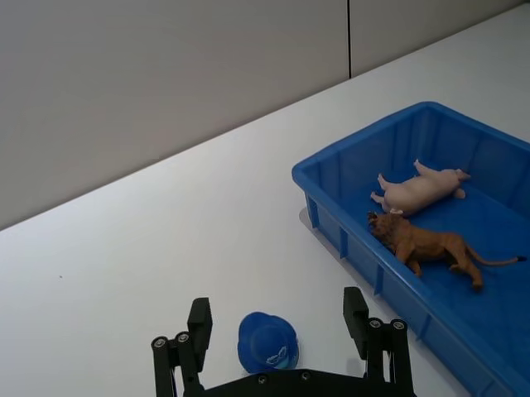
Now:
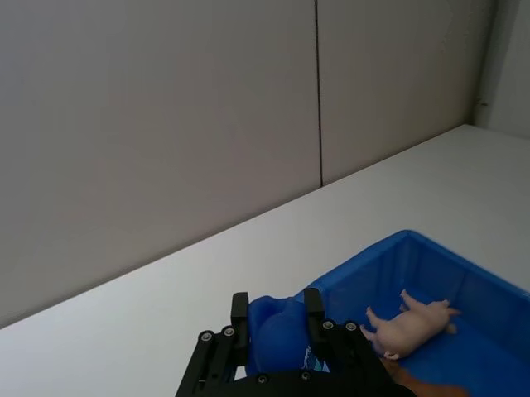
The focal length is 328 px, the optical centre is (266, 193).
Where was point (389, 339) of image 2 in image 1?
[396, 198]
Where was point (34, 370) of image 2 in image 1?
[95, 228]
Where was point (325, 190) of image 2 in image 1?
[353, 81]
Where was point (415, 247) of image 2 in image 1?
[433, 119]
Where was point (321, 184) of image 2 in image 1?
[350, 76]
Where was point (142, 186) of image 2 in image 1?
[170, 74]
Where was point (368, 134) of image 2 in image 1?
[404, 19]
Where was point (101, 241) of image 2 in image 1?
[138, 128]
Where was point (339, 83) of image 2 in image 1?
out of view
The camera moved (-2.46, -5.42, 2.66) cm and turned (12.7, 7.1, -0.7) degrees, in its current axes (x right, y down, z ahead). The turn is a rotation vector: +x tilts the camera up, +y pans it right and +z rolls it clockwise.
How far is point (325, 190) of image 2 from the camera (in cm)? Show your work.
Same point in image 1: (353, 81)
Lens distortion: small
With the camera's turn undone = (353, 81) rotated by (-12.7, -7.1, 0.7) degrees = (308, 160)
Shift in y = 160 - 190 = -30 px
Pixels from centre = 160 - 193 = -33 px
Depth = (focal length * move down - pixels from centre * move ahead) / shift = (328 * (-5.42) - (-33) * 2.66) / (-30) = (-1777.76 - (-87.78)) / (-30) = -1689.98 / (-30) = 56.3 cm
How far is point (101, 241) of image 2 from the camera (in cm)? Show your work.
Same point in image 1: (138, 128)
Lens distortion: small
With the camera's turn undone = (138, 128) rotated by (-12.7, -7.1, 0.7) degrees = (92, 198)
Shift in y = 198 - 241 = -43 px
Pixels from centre = 198 - 193 = 5 px
Depth = (focal length * move down - pixels from centre * move ahead) / shift = (328 * (-5.42) - 5 * 2.66) / (-43) = (-1777.76 - 13.3) / (-43) = -1791.06 / (-43) = 41.7 cm
